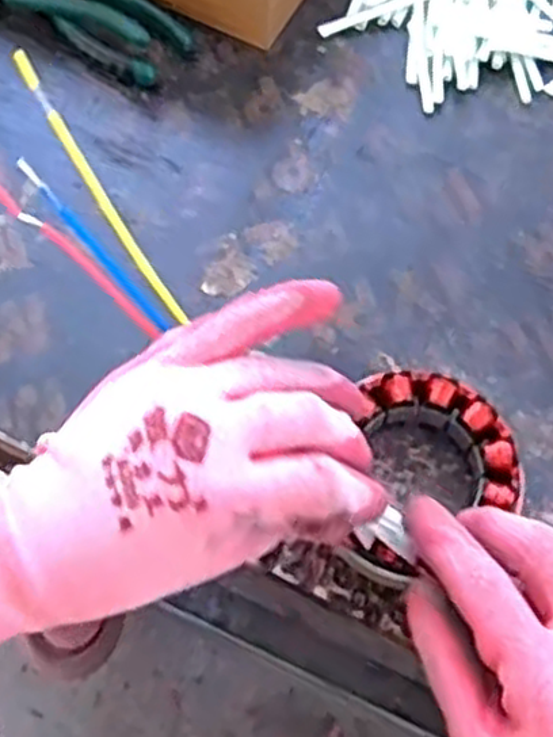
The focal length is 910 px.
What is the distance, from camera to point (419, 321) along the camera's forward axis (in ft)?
1.481

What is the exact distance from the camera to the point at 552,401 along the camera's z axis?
0.431 metres

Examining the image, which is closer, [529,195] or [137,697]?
[529,195]

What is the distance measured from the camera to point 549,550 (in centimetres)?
32.7

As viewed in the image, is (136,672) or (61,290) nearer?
(61,290)

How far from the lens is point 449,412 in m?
0.407

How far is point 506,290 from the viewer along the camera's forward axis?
1.508ft

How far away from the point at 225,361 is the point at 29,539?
0.281ft

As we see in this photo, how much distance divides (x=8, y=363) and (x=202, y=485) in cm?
17.7

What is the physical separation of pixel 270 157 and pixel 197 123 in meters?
0.048

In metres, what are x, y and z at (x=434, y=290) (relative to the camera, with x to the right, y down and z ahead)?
(0.081, -0.041, 0.459)

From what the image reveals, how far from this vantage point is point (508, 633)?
0.315 m

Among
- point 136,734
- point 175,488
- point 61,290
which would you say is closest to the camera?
point 175,488

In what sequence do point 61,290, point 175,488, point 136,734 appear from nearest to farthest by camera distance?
point 175,488 → point 61,290 → point 136,734

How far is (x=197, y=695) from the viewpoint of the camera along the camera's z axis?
36.92 inches

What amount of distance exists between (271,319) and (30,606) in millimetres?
121

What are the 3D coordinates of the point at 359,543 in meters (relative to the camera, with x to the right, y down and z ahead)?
(0.034, 0.068, 0.380)

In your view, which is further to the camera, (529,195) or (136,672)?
(136,672)

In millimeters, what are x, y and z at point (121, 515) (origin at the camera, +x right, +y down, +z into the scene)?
(-49, 45, 302)

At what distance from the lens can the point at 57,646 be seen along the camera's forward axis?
2.461 ft

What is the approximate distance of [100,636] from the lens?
77.1 centimetres

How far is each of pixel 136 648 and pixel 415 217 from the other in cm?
64.3

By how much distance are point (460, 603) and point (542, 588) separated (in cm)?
2.8
